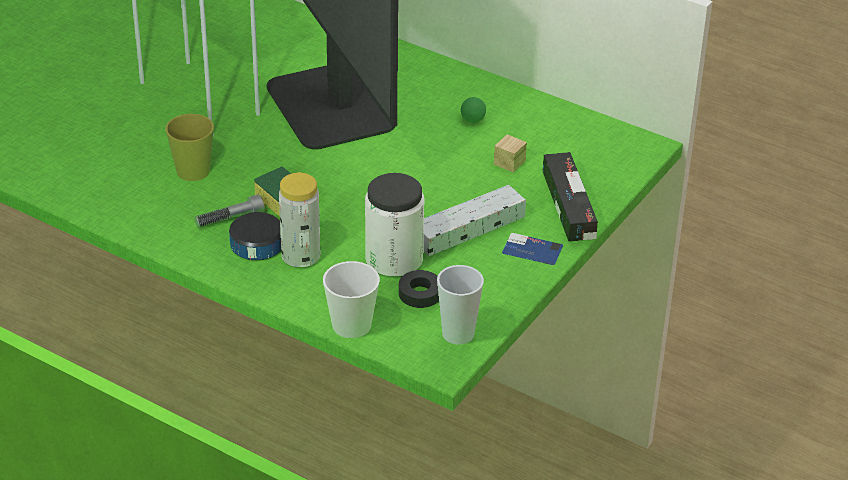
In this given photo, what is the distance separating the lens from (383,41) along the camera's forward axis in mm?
2770

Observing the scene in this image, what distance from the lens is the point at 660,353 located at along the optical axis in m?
3.365

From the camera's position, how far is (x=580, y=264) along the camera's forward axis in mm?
2841

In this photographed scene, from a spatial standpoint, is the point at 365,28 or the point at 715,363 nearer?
the point at 365,28

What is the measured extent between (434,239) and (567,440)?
0.872m

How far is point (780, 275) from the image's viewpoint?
3934mm

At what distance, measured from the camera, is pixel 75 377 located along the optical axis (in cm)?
244.2

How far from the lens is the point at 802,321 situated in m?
3.819

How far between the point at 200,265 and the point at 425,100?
57.0 cm

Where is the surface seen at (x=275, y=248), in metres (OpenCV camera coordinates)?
(-0.230, 0.013, 2.804)

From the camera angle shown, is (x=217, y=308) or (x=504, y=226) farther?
(x=217, y=308)

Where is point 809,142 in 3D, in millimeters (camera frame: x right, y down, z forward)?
(919, -232, 4315)

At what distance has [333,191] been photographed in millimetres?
2945

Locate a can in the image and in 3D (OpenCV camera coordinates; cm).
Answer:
(255, 236), at (-26.0, -0.5, 279.8)

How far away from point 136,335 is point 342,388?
0.457 metres

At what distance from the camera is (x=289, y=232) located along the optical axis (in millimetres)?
2749

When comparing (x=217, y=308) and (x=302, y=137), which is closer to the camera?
(x=302, y=137)

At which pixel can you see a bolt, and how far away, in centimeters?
[231,211], 286.5 centimeters

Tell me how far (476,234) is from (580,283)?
1.875 ft
